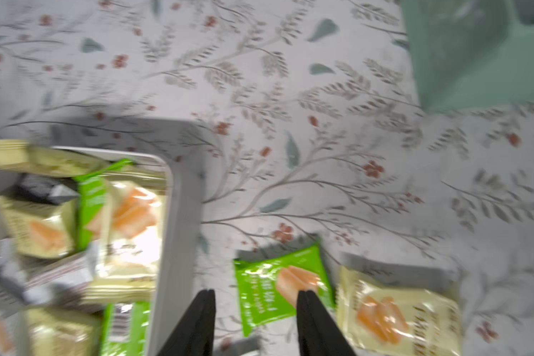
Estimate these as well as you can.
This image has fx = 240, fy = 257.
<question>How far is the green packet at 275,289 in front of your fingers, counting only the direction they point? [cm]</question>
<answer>6.4 centimetres</answer>
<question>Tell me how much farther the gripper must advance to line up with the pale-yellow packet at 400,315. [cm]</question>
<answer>4.6 centimetres</answer>
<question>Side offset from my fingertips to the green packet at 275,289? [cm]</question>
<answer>right 1.2 centimetres</answer>
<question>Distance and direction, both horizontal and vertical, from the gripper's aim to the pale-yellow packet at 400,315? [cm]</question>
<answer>right 10.0 centimetres / down 7.6 centimetres</answer>
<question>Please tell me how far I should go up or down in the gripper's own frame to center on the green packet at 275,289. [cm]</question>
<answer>down 7.5 centimetres</answer>
